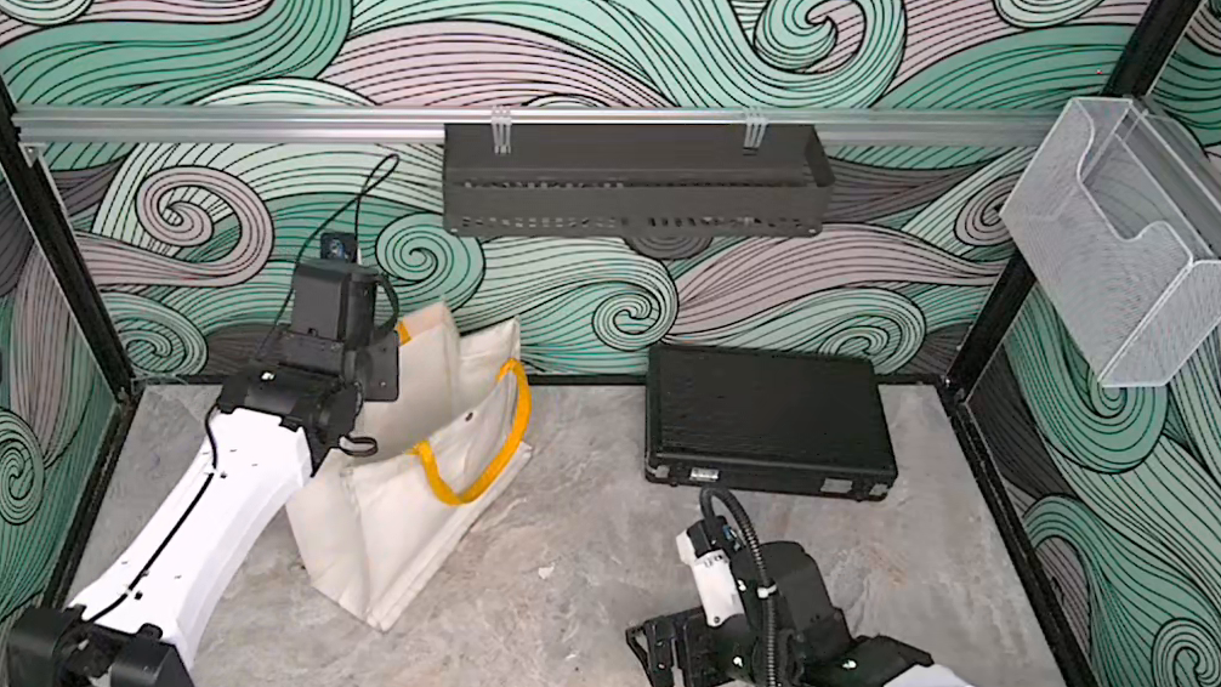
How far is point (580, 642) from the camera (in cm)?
97.8
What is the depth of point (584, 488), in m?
1.121
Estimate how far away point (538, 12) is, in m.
0.891
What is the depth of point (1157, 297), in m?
0.774
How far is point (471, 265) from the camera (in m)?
1.144
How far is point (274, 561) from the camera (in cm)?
105.1
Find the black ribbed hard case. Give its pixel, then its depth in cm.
(702, 401), 114.3 cm
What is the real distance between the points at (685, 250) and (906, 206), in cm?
26.7
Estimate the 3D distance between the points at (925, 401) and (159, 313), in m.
1.058
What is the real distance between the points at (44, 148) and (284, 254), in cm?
28.7
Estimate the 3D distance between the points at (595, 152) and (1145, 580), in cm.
74.5
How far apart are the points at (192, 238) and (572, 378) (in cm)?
53.9
